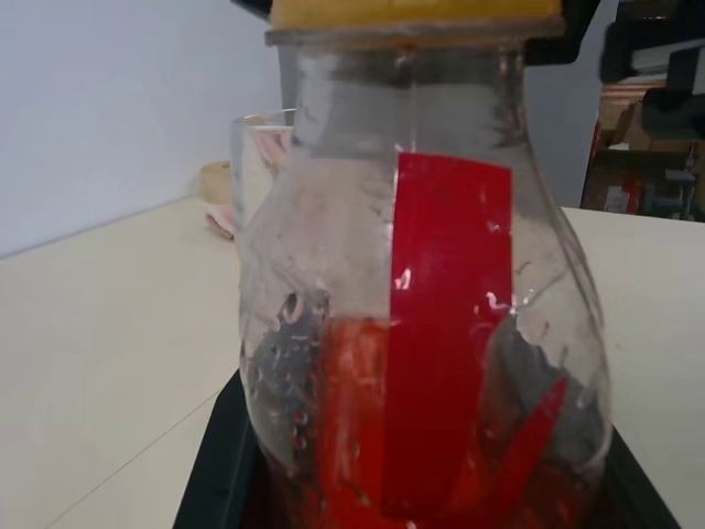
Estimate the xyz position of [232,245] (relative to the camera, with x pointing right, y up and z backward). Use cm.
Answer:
(-13.7, 2.6, -50.5)

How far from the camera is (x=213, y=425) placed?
6.7 centimetres

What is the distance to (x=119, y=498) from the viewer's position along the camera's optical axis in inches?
8.51

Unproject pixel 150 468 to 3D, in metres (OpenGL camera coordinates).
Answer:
(-0.108, -0.108, -0.232)

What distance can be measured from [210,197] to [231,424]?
0.631 metres

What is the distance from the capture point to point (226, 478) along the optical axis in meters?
0.059

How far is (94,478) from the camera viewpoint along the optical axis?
0.228 meters

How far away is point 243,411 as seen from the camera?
6.7cm

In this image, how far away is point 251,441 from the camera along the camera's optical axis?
0.063m

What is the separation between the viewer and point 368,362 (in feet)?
0.205

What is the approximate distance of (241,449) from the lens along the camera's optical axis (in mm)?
62

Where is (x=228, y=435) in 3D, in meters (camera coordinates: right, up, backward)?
(-0.018, -0.025, -0.064)

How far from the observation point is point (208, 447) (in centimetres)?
6.3
